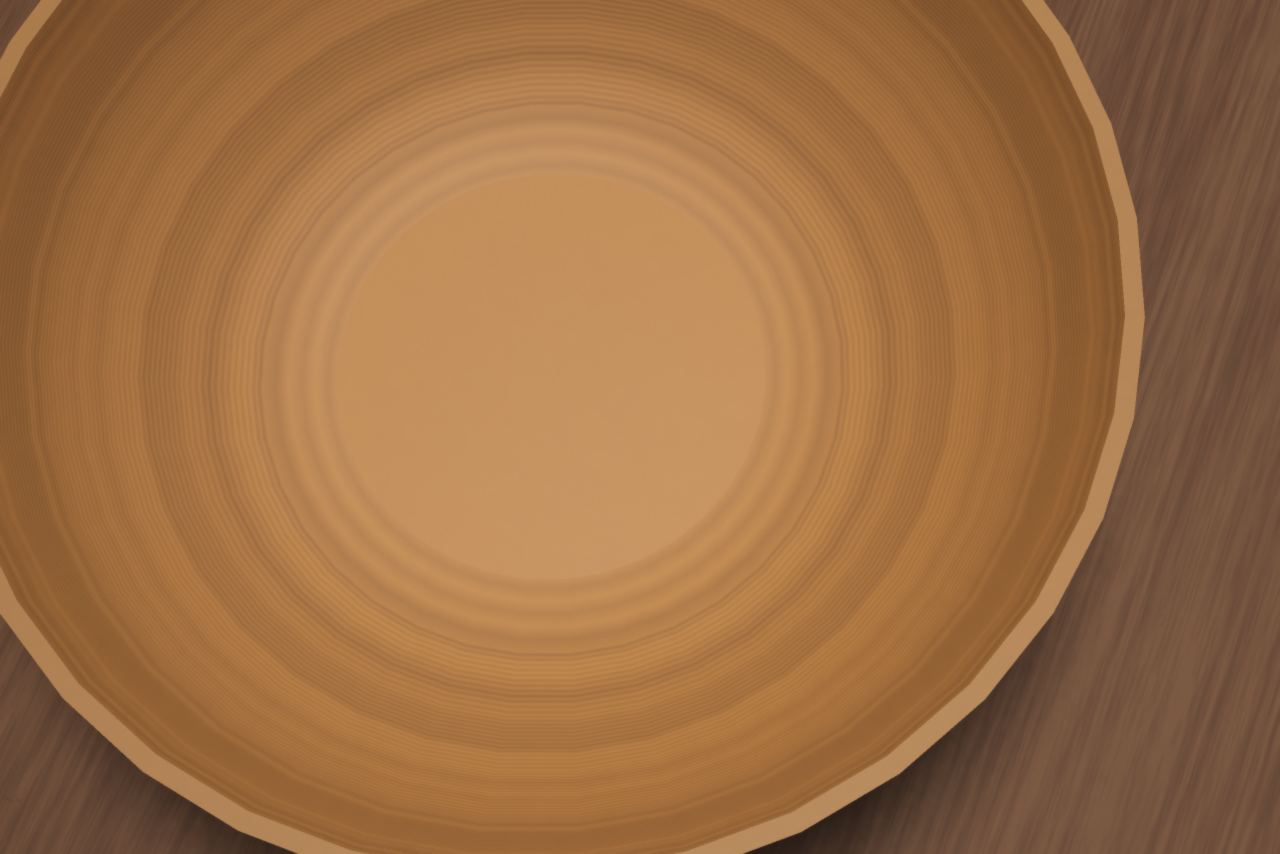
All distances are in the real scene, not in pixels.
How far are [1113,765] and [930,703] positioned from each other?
2.37 inches

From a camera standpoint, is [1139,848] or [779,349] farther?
[779,349]

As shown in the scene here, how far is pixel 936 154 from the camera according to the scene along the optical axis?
0.325 meters

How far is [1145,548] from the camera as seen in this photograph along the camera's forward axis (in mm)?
328

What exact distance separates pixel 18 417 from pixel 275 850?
8.4 cm

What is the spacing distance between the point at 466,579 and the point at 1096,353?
113 millimetres

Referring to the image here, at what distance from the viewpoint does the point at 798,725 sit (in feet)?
0.957

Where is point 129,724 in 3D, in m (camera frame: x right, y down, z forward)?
(-0.074, 0.043, 0.270)

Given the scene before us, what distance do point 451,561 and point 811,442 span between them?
0.067 m

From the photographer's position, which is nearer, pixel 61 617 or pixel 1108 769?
pixel 61 617

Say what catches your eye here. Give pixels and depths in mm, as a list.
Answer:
- bowl (549, 399): 333 mm

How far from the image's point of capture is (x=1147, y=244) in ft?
1.130

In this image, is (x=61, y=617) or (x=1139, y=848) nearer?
(x=61, y=617)

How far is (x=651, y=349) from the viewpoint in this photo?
0.336 m

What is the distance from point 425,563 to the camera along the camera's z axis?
324 mm

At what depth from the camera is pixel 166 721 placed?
280mm

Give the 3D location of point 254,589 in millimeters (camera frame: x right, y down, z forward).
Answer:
(-65, 27, 314)

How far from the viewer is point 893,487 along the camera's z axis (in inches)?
12.49
